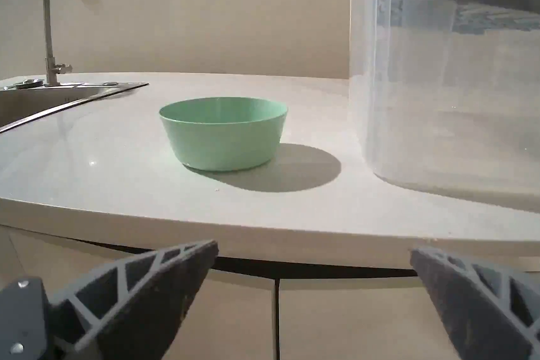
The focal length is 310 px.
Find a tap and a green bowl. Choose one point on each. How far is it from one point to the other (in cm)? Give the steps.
Tap: pixel (53, 69), depth ≈ 68.7 cm
Green bowl: pixel (213, 132), depth ≈ 23.7 cm
Gap in the image plane ≈ 62.7 cm
Depth gap = 68.7 − 23.7 = 45.0 cm
Distance = √(gap in the image plane² + depth gap²) = √(62.7² + 45.0²) = 77.2 cm
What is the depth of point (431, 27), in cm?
19.6
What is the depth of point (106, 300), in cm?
7.1
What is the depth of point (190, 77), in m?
0.862
